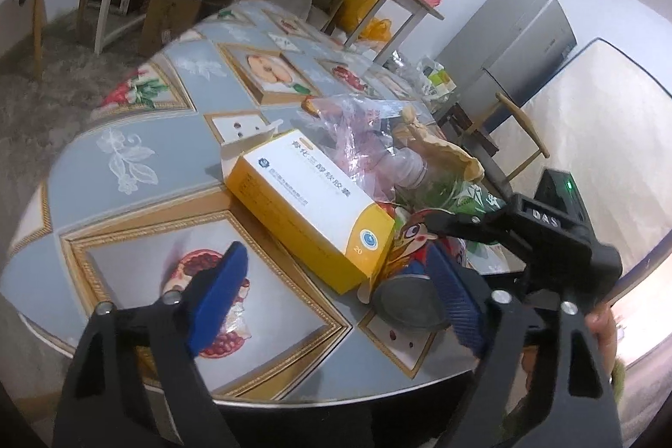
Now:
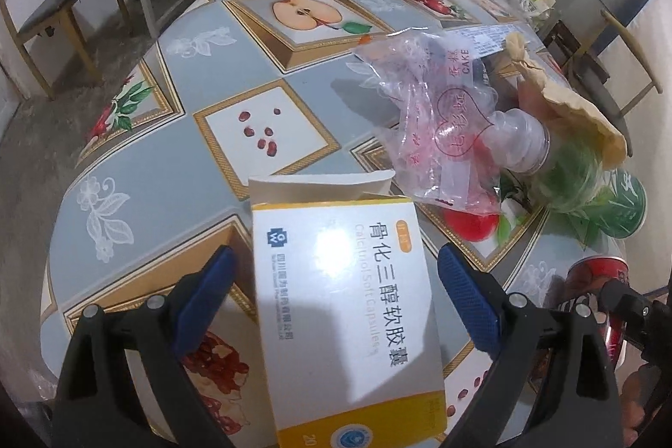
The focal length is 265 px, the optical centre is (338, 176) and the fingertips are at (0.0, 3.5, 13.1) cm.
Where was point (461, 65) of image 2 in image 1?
[375, 119]
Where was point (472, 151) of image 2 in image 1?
[376, 168]
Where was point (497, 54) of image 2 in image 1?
[395, 118]
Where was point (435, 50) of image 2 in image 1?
[358, 110]
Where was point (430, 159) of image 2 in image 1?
[352, 168]
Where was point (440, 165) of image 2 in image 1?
[357, 173]
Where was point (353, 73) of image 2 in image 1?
[301, 118]
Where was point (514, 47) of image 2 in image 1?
[408, 114]
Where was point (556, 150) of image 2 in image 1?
[430, 174]
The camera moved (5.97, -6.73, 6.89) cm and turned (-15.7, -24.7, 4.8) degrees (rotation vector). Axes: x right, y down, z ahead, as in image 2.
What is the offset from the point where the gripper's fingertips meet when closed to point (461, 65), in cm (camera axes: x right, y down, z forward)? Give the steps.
Same point in image 1: (375, 119)
Lens distortion: too large to triangulate
Depth by eye ≈ 14.1 cm
Right of the camera ≈ 7.7 cm
Down from the camera ≈ -6.8 cm
Offset = (right, down, depth) - fingertips = (7.7, -6.8, 14.1) - (0.0, 3.5, 13.1) = (7.7, -10.3, 1.0) cm
If I closed now, would that point be between the fingertips? no
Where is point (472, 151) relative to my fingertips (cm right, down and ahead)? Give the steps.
Same point in image 1: (376, 168)
Lens distortion: significant, but it mostly cancels in the depth
Without the rotation = (376, 168) rotated by (15.7, 24.7, -4.8) degrees = (511, 73)
Disparity in y = 73 - 151 = -78 px
Pixels from centre = 73 - 176 = -103 px
Depth = (focal length · move down - pixels from centre · move ahead) / disparity = (265 · (-6.73) - (-103) · 6.89) / (-78) = (-1783.45 - (-709.67)) / (-78) = -1073.78 / (-78) = 13.8 cm
Right of the camera ≈ 7.8 cm
Down from the camera ≈ -1.4 cm
Offset = (right, down, depth) - fingertips = (7.8, -1.4, 13.8) - (0.0, 3.5, 13.1) = (7.8, -4.9, 0.7) cm
If I closed now, would that point be between the fingertips? no
